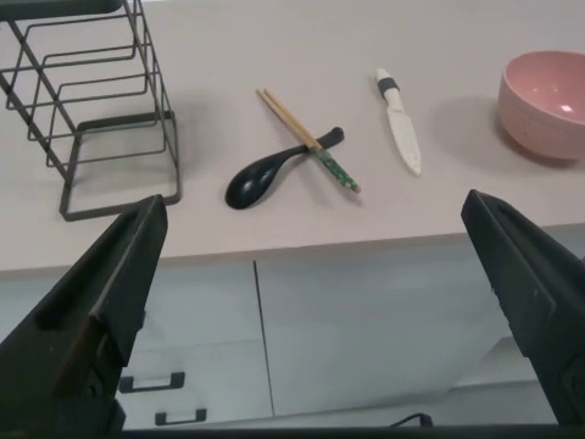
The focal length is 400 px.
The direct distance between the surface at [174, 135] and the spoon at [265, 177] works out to 138 mm.
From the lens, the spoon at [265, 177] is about 385 mm away.
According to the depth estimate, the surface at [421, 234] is 372 mm from the camera.
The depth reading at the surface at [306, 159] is 438 mm.
